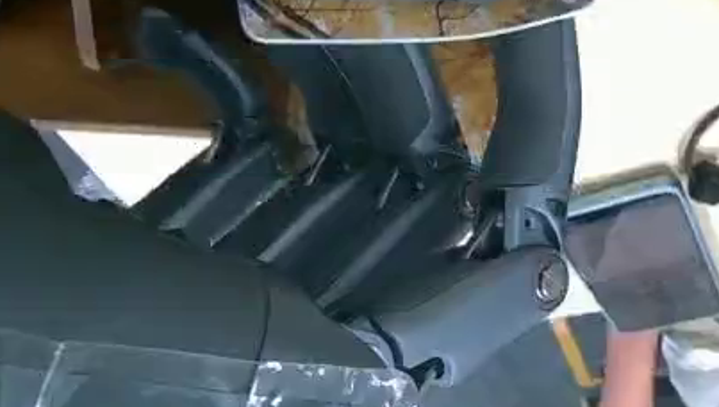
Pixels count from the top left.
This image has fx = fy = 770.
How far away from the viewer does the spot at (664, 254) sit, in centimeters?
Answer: 43.9 cm
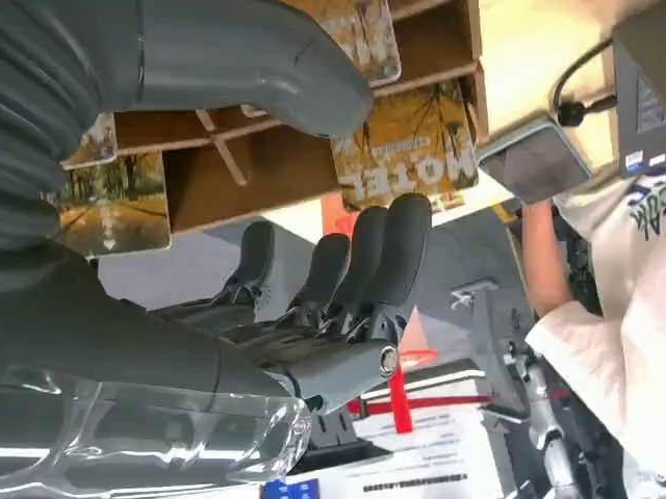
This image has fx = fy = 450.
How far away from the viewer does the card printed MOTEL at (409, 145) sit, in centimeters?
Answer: 18.2 cm
